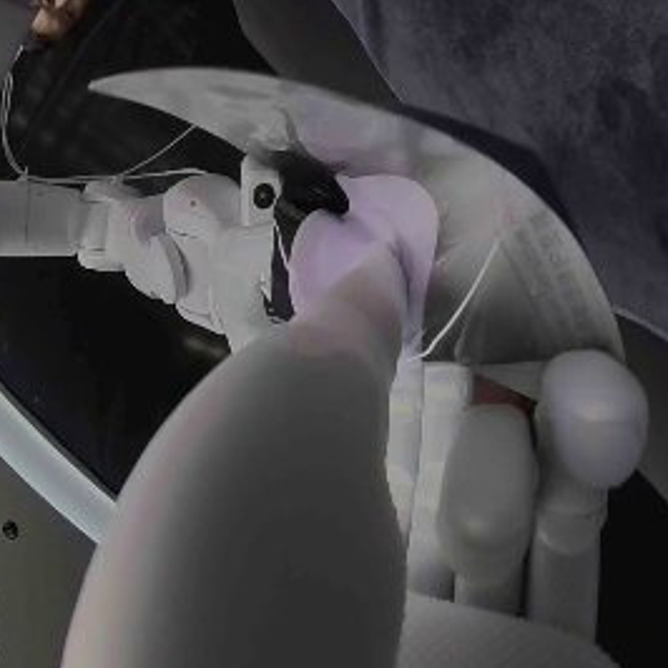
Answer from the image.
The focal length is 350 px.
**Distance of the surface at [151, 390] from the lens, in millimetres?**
1358 mm

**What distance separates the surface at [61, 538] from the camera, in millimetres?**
1153 mm

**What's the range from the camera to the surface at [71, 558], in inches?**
44.6 in

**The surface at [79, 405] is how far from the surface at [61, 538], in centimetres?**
51.6 cm

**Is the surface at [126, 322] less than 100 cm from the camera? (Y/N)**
N

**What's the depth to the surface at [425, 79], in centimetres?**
23.1 cm

